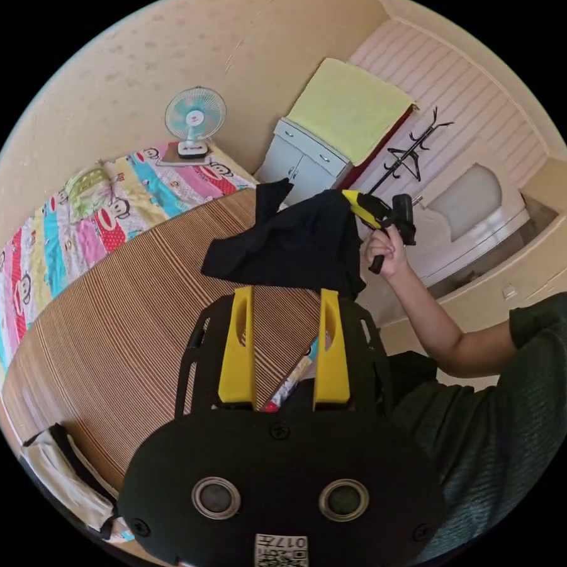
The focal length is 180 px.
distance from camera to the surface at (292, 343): 68.1 cm
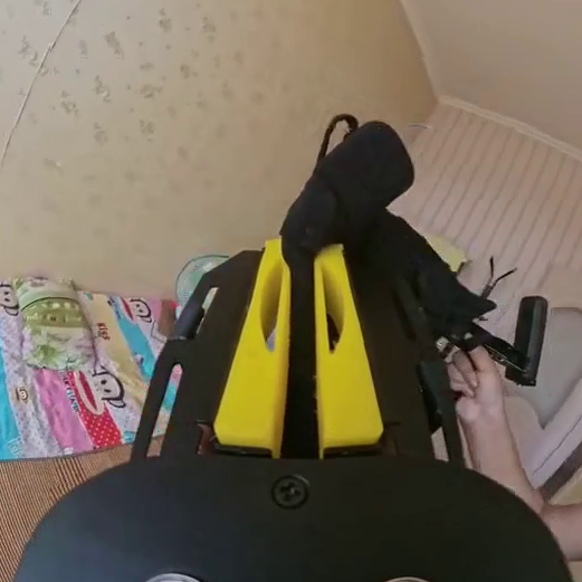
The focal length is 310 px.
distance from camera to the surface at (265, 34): 134.4 cm
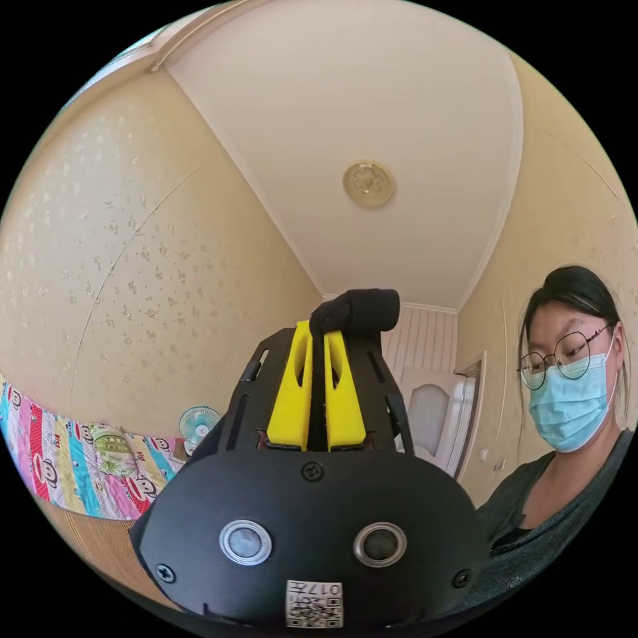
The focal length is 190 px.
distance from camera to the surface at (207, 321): 173.2 cm
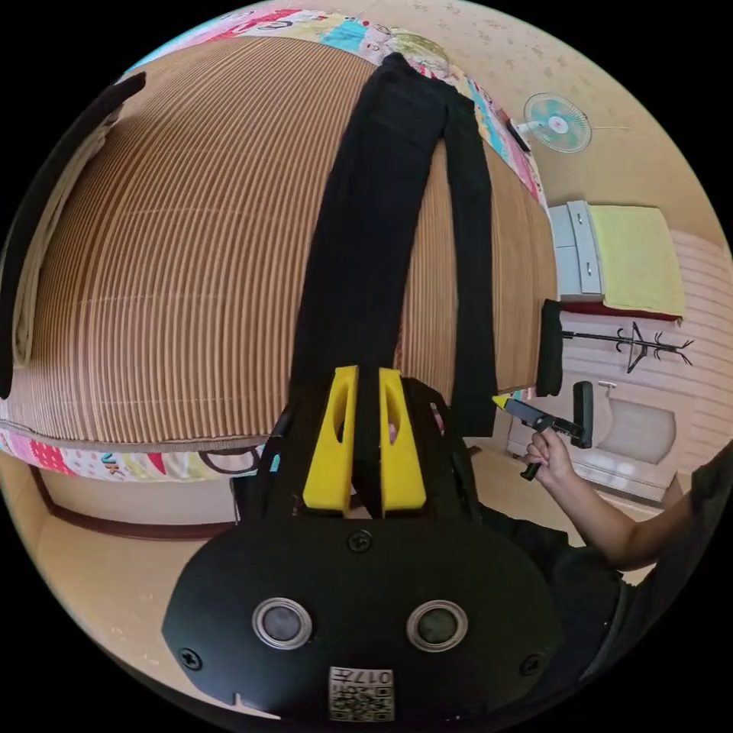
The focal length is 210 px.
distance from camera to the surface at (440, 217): 36.9 cm
